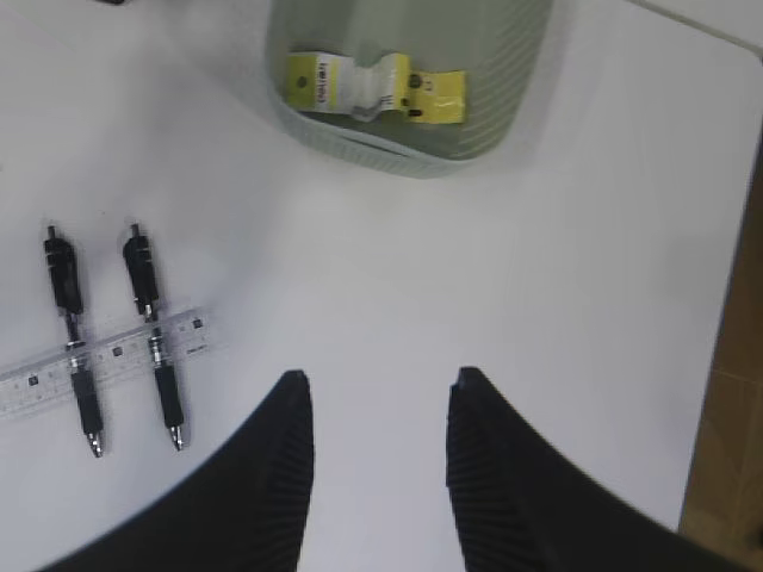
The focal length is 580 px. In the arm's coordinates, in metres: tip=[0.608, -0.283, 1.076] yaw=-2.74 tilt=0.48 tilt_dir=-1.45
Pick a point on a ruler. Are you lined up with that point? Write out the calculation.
Ruler: pixel (38, 384)
Where the gripper would land: (311, 313)
Gap right in the picture ≈ -0.166 m
Gap up in the picture ≈ -0.040 m
Picture right, in the arm's axes = (cos(yaw), sin(yaw)) = (cos(-2.74), sin(-2.74)) = (-0.920, -0.391)
Picture up, in the arm's axes = (-sin(yaw), cos(yaw)) = (0.391, -0.920)
Move = gap right × picture right + gap up × picture up = -0.166 × (-0.920, -0.391) + (-0.040) × (0.391, -0.920) = (0.137, 0.102) m
Goal = tip + move = (0.608, -0.283) + (0.137, 0.102) = (0.745, -0.181) m
Distance to move = √(0.137² + 0.102²) = 0.171 m
Lined up (within 0.02 m)? 0.171 ≥ 0.02, so no
